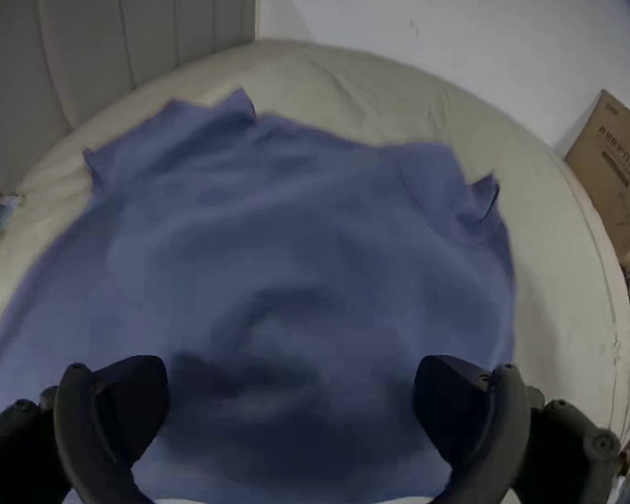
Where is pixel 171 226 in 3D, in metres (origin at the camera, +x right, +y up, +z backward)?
(-0.098, 0.018, -0.143)

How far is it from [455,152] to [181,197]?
0.32 meters

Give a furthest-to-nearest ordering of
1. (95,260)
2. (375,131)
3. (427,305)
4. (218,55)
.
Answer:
(218,55), (375,131), (427,305), (95,260)

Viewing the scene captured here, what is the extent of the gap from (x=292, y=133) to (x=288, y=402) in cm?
21.5

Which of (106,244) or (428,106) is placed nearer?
(106,244)

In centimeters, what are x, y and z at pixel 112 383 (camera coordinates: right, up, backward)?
(-7.0, -4.8, -5.5)

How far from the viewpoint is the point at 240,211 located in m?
0.16

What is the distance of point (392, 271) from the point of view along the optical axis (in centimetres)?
16.0

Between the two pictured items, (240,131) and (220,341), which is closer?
(220,341)

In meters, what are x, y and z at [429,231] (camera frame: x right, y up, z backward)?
(0.096, 0.016, -0.185)

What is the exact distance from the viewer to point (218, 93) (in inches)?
10.80

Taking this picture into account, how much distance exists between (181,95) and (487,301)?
448mm

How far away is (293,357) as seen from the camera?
0.389ft

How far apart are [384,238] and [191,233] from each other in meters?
0.14

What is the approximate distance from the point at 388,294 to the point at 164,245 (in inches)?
5.98

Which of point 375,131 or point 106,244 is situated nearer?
point 106,244

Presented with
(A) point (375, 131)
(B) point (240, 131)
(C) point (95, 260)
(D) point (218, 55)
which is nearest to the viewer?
(C) point (95, 260)

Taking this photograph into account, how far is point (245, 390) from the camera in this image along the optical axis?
107 mm

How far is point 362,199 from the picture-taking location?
18.3 centimetres

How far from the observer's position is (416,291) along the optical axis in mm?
156

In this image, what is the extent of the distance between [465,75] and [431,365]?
40.97 inches

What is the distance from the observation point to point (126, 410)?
0.181 ft

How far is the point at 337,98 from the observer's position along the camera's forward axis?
0.30 meters
